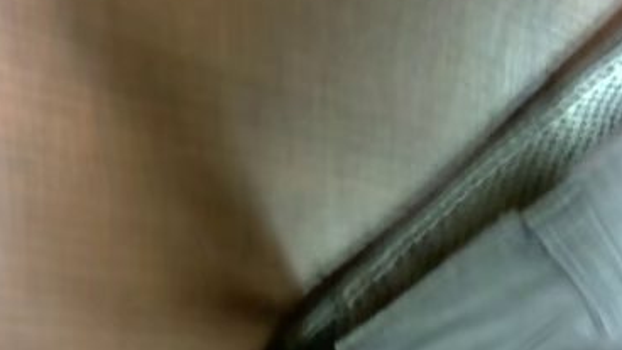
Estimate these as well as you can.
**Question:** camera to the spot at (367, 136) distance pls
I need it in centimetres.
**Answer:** Close to 8.4 centimetres.

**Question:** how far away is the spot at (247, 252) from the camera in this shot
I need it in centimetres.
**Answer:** That's 8.8 centimetres.

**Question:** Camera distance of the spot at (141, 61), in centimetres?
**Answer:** That's 6.7 centimetres.

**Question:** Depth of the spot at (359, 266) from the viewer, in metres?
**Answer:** Estimated at 0.097 metres.

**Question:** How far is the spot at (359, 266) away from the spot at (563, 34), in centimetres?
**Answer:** Roughly 5.1 centimetres in a straight line.

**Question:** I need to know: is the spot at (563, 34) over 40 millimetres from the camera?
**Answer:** Yes

